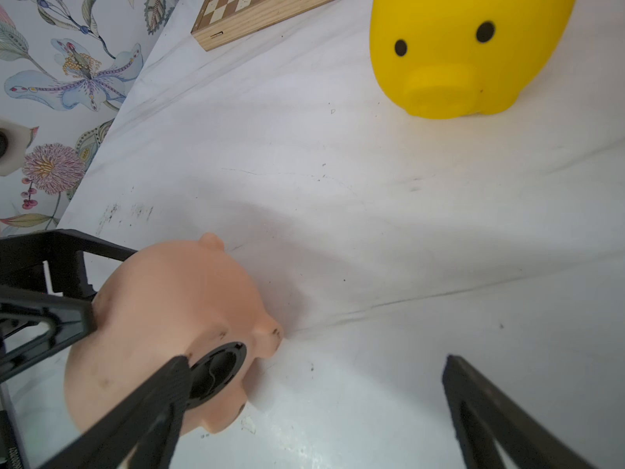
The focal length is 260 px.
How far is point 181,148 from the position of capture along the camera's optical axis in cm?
34.7

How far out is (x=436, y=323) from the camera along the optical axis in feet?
0.50

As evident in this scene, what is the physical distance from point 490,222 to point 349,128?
0.13 m

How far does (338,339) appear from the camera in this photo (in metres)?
0.18

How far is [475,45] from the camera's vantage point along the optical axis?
0.12 m

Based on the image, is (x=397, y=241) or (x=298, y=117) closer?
(x=397, y=241)

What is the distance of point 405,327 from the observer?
0.525 feet

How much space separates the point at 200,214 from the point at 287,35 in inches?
8.87

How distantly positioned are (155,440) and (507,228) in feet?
0.60

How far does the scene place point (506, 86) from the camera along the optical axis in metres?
0.13

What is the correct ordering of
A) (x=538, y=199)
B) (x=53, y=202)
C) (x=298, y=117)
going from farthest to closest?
(x=53, y=202) > (x=298, y=117) > (x=538, y=199)

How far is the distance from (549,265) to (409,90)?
0.374 feet

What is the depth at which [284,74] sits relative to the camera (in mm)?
289

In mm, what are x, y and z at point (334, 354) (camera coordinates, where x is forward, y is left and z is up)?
(175, -15, -73)

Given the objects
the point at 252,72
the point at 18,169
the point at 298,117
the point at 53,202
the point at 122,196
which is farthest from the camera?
the point at 53,202

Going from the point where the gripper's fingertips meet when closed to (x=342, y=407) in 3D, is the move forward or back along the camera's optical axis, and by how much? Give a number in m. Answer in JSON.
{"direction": "forward", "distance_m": 0.067}

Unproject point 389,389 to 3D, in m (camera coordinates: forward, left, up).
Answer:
(0.155, -0.045, -0.084)

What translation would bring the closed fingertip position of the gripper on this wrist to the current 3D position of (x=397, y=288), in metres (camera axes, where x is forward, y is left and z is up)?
(0.071, -0.053, 0.015)

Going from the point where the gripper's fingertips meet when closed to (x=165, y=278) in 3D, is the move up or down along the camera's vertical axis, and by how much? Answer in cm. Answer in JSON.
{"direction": "up", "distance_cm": 2.6}

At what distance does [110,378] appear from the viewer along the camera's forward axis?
12.7 cm

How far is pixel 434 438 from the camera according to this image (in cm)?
13.9

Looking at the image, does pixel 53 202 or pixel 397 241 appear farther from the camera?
pixel 53 202

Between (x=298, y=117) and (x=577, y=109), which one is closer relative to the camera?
(x=577, y=109)

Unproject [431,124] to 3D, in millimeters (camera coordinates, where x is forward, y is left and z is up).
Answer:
(189, -88, 76)

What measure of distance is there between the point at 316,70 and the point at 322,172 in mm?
117

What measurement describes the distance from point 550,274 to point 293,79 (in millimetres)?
268

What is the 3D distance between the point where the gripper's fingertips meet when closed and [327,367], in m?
0.09
